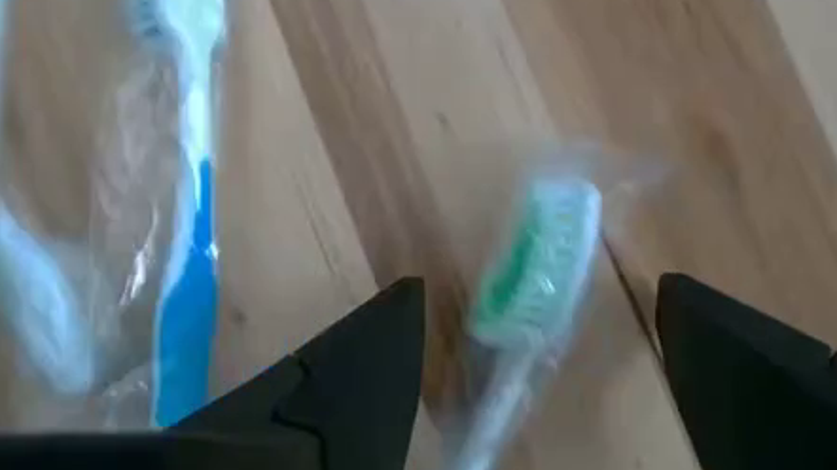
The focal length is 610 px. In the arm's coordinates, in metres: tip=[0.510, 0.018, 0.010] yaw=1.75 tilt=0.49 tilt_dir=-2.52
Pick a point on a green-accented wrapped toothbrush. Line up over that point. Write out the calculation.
Green-accented wrapped toothbrush: pixel (519, 315)
Spot straight below the gripper: (554, 294)
Error right in the picture ≈ -0.007 m
Error up in the picture ≈ -0.004 m
Picture right, in the arm's axes = (cos(yaw), sin(yaw)) = (cos(1.75), sin(1.75)) = (-0.178, 0.984)
Picture up, in the arm's axes = (-sin(yaw), cos(yaw)) = (-0.984, -0.178)
Move = error right × picture right + error up × picture up = -0.007 × (-0.178, 0.984) + (-0.004) × (-0.984, -0.178) = (0.005, -0.006) m
Goal = tip + move = (0.510, 0.018) + (0.005, -0.006) = (0.515, 0.012) m
Distance to move = √(0.005² + (-0.006)²) = 0.008 m
Lined up before the move (within 0.02 m)? 0.008 < 0.02, so yes
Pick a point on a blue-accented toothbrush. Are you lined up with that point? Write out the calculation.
Blue-accented toothbrush: pixel (186, 230)
Spot straight below the gripper: (554, 294)
Error right in the picture ≈ -0.073 m
Error up in the picture ≈ 0.012 m
Picture right, in the arm's axes = (cos(yaw), sin(yaw)) = (cos(1.75), sin(1.75)) = (-0.178, 0.984)
Picture up, in the arm's axes = (-sin(yaw), cos(yaw)) = (-0.984, -0.178)
Move = error right × picture right + error up × picture up = -0.073 × (-0.178, 0.984) + 0.012 × (-0.984, -0.178) = (0.001, -0.074) m
Goal = tip + move = (0.510, 0.018) + (0.001, -0.074) = (0.511, -0.056) m
Distance to move = √(0.001² + (-0.074)²) = 0.074 m
Lined up (within 0.02 m)? 0.074 ≥ 0.02, so no
